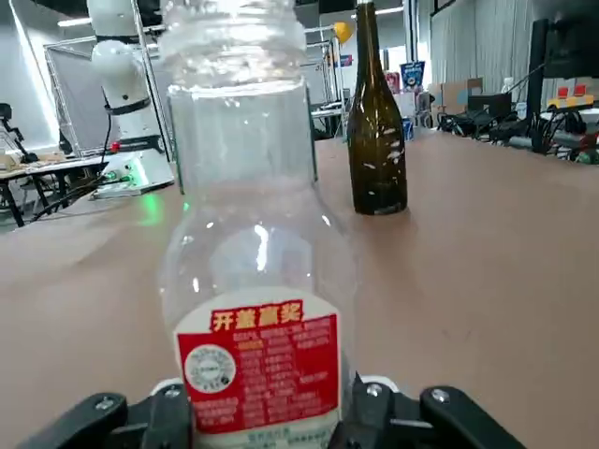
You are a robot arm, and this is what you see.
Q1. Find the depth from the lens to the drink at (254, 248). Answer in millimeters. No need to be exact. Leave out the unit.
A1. 99

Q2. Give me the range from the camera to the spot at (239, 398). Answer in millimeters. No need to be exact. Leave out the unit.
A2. 94

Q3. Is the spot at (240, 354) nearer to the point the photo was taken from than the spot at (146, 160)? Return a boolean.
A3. True

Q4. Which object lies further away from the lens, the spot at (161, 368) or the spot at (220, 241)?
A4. spot at (161, 368)

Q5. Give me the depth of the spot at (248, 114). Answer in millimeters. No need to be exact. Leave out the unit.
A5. 100

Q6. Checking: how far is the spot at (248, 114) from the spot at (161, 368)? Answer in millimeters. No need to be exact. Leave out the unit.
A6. 244

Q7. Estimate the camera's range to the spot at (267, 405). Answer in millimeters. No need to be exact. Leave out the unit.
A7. 95

